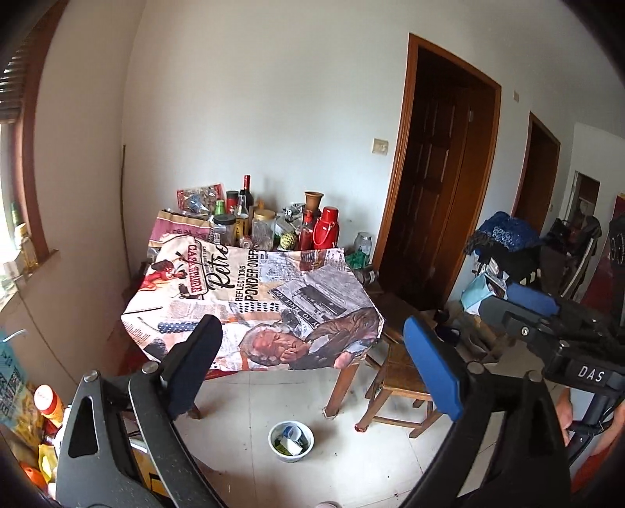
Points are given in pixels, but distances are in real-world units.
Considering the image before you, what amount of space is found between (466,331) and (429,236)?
0.912 metres

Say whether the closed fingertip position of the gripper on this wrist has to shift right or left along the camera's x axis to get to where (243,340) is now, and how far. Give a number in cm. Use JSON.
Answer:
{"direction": "left", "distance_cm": 18.8}

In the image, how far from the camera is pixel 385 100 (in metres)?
1.078

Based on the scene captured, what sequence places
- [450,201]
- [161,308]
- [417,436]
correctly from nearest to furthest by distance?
[161,308] < [417,436] < [450,201]

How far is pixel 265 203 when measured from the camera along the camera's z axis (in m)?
1.240

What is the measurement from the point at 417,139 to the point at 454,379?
2.378 m

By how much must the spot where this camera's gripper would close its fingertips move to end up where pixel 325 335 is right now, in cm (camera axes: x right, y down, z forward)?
(3.5, 20.0, 51.8)

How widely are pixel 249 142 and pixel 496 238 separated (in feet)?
5.879

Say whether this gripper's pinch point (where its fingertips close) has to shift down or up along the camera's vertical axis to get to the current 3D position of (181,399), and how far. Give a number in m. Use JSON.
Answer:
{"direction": "down", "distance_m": 0.026}

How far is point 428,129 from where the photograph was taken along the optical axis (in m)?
1.806

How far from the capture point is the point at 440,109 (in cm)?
162.4

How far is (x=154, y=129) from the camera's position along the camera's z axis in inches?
36.32

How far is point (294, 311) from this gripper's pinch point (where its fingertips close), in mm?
565

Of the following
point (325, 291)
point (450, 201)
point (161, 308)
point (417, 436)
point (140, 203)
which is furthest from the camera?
point (450, 201)

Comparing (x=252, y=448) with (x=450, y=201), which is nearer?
(x=252, y=448)

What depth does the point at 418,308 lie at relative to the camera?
6.543 feet

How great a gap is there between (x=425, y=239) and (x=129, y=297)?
237.6 centimetres

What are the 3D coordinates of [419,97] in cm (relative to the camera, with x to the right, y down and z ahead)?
(102.6, -148.9, 180.2)

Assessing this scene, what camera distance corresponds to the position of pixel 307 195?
3.395 ft

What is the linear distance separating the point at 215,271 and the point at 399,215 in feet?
6.523

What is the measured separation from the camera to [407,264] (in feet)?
7.540

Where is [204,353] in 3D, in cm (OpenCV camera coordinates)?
(-5.1, 4.7, 9.8)

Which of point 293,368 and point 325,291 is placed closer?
point 293,368

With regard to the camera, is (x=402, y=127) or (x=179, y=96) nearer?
(x=179, y=96)

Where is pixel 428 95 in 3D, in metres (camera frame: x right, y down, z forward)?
(1.078, -1.463, 1.694)

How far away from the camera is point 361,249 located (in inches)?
54.32

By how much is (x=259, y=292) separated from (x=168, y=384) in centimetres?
67.8
